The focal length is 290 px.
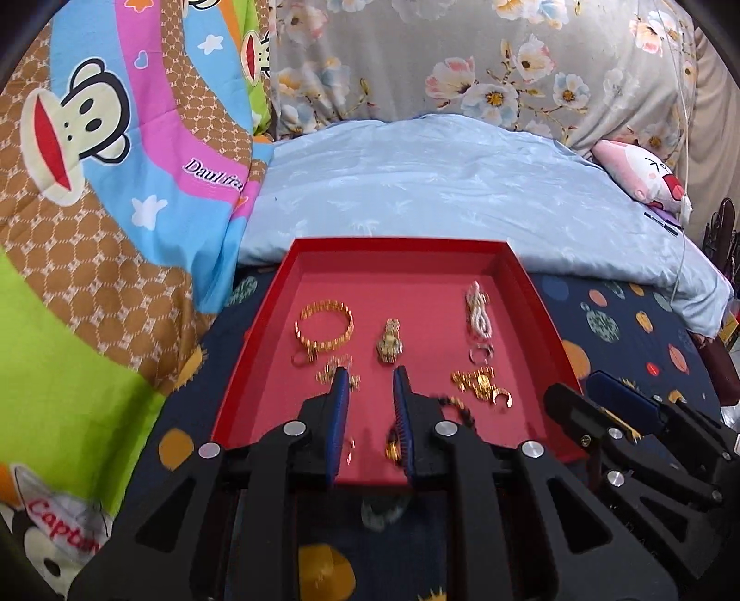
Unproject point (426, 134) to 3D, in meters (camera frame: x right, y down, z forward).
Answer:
(0.180, -0.536, 0.793)

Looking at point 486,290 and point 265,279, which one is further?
point 265,279

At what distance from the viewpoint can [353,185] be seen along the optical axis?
17.15 inches

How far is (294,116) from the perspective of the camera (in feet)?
2.82

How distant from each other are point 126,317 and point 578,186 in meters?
0.93

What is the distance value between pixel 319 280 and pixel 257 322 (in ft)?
0.39

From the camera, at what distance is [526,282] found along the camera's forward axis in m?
0.24

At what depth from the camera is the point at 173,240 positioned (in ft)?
0.88

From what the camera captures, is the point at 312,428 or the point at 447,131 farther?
the point at 447,131

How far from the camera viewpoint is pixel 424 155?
62.2cm

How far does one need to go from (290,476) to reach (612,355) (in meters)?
0.32

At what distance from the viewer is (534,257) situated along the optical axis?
0.31 metres

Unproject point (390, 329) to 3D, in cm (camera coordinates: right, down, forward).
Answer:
(1.8, 2.6, 25.0)

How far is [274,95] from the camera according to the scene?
2.345 feet

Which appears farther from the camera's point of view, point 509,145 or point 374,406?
point 509,145

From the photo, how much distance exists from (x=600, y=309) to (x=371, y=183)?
15.52 inches

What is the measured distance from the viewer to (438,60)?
0.68 meters

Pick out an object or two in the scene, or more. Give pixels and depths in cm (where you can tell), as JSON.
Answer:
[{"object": "silver ring", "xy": [481, 354]}, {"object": "red tray", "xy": [268, 319], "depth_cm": 23.3}, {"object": "pale blue quilt", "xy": [440, 194], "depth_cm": 41.9}, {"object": "pearl strand", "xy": [479, 312]}, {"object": "gold bangle", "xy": [324, 326]}, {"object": "gold watch", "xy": [391, 345], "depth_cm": 23.7}]
